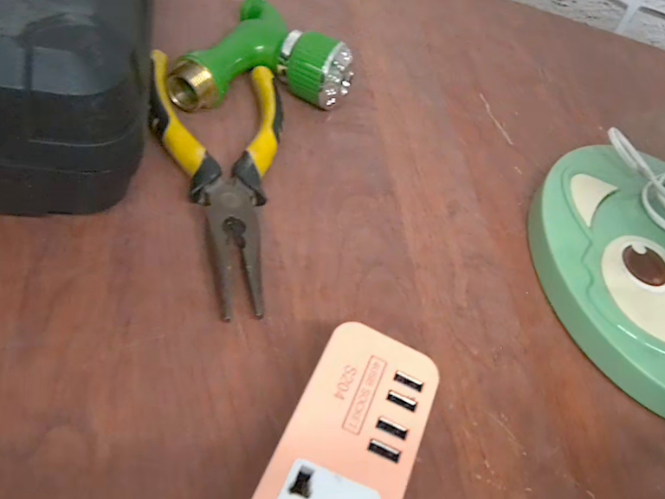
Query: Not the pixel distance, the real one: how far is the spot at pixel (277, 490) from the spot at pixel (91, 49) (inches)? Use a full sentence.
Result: Going straight from the spot at pixel (277, 490) to the spot at pixel (91, 49) covers 6.3 inches.
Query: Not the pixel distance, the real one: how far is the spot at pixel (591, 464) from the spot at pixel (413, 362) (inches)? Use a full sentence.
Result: Going straight from the spot at pixel (591, 464) to the spot at pixel (413, 362) covers 4.3 inches.
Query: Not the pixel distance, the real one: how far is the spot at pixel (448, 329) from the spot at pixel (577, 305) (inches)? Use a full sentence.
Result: Going straight from the spot at pixel (448, 329) to the spot at pixel (577, 305) covers 3.0 inches.
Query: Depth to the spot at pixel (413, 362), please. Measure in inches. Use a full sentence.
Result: Relative to the camera, the spot at pixel (413, 362) sits at a depth of 9.4 inches.
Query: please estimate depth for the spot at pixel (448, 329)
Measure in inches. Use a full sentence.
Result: The range from the camera to the spot at pixel (448, 329) is 11.3 inches.
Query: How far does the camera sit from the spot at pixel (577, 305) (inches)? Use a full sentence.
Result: The range from the camera to the spot at pixel (577, 305) is 11.8 inches.
